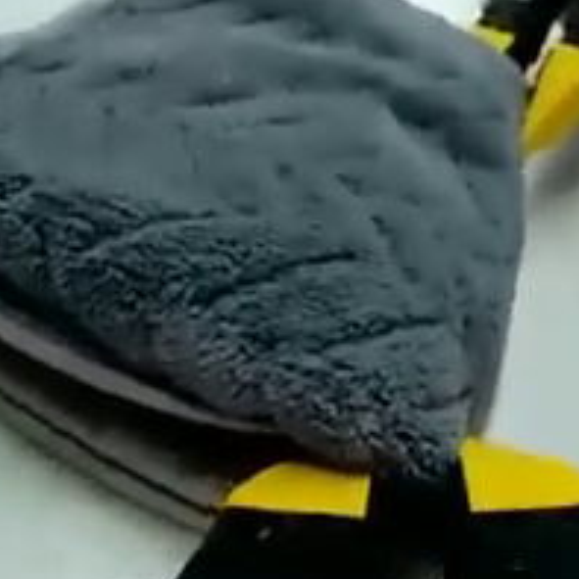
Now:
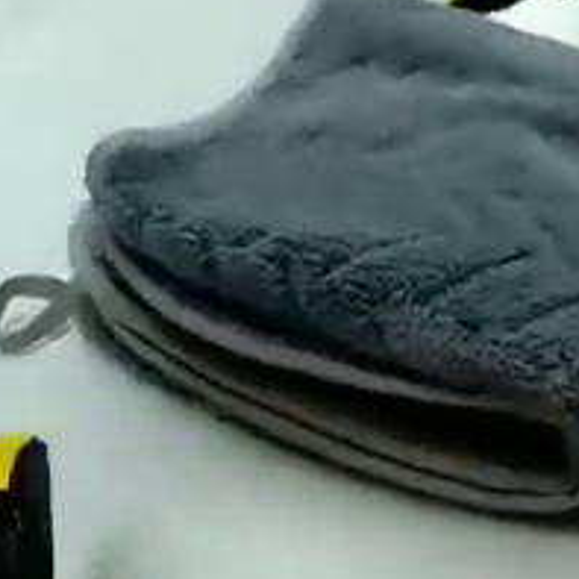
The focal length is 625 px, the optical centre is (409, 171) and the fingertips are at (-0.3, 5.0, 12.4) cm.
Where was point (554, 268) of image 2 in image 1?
[382, 279]
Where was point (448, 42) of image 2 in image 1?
out of view
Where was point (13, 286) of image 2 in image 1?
out of view
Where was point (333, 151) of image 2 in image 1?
[153, 97]
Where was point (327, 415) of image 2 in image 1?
[93, 427]
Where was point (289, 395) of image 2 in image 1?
[48, 395]
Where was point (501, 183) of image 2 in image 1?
[341, 167]
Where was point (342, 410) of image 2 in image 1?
[110, 423]
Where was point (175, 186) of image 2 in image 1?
out of view
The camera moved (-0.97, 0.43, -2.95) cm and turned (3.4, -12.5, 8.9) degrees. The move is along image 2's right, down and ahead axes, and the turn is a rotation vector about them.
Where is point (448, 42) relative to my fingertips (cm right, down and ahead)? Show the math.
Same point in image 1: out of view, so can't triangulate
Estimated depth ≈ 23.8 cm
Right of the camera = (x − centre x) × depth ÷ focal length = (448 − 409) × 23.8 ÷ 625 = 1.5 cm
Down from the camera = (y − centre y) × depth ÷ focal length = (42 − 171) × 23.8 ÷ 625 = -4.9 cm
From the fingertips = (right, down, depth) − fingertips = (1.5, -4.9, 23.8) − (-0.3, 5.0, 12.4) = (1.8, -9.9, 11.4) cm
Is that point where the fingertips would close? no
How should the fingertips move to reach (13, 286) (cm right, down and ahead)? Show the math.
Same point in image 1: out of view, so can't triangulate
Estimated depth ≈ 18.2 cm
Right of the camera ≈ -13.7 cm
Down from the camera ≈ 4.0 cm
From the fingertips = (right, down, depth) − fingertips = (-13.7, 4.0, 18.2) − (-0.3, 5.0, 12.4) = (-13.4, -1.0, 5.8) cm
Is that point where the fingertips would close? no
